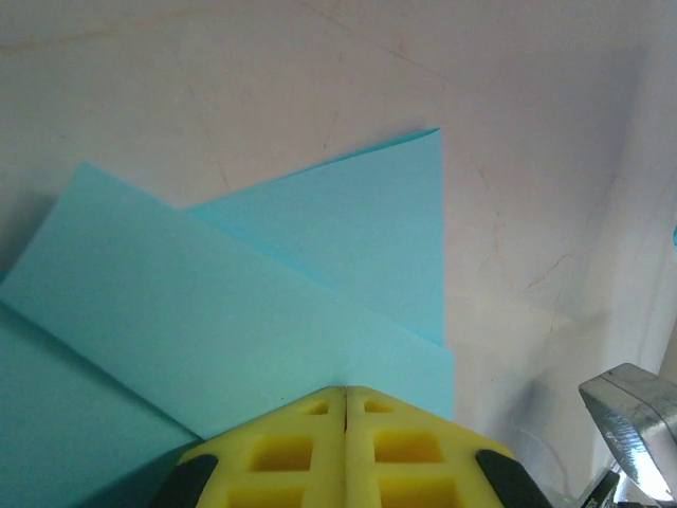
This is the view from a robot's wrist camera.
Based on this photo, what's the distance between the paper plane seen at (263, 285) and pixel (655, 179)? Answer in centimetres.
27.6 cm.
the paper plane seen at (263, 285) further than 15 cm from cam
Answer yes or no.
No.
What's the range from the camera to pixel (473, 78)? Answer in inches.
3.9 in.
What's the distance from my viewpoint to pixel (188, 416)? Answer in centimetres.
6.7 cm.
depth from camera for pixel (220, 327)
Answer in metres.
0.067 m.
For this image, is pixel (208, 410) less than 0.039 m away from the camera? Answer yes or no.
No.
